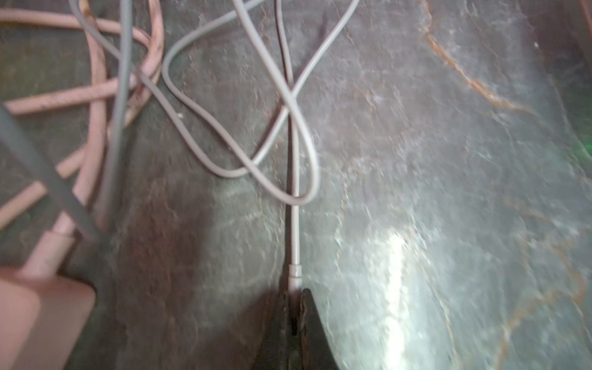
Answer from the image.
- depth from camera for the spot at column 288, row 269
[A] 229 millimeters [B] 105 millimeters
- B
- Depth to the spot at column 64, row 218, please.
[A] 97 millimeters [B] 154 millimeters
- A
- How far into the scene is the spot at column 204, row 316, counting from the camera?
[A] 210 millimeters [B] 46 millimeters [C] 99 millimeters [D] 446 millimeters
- C
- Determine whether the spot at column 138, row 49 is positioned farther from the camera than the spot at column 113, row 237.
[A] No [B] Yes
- B
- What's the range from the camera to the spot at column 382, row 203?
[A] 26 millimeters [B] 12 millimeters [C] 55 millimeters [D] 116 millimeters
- D
